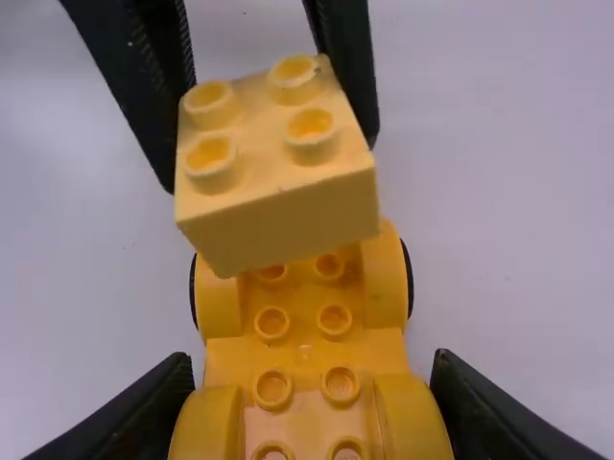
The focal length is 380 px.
**Question:** Please tell me the depth of point x=507, y=153 as seen from the camera.
[1] 163 millimetres
[2] 104 millimetres
**Answer:** 1

**Question:** Point x=56, y=207: how much farther than point x=294, y=322?
[1] 117 millimetres
[2] 41 millimetres
[3] 69 millimetres
**Answer:** 3

**Question:** point x=169, y=183 further from lens than point x=534, y=233
[1] No
[2] Yes
**Answer:** 1

**Question:** how far is point x=507, y=153 from point x=486, y=285 in real life
[1] 69 millimetres
[2] 148 millimetres
**Answer:** 1

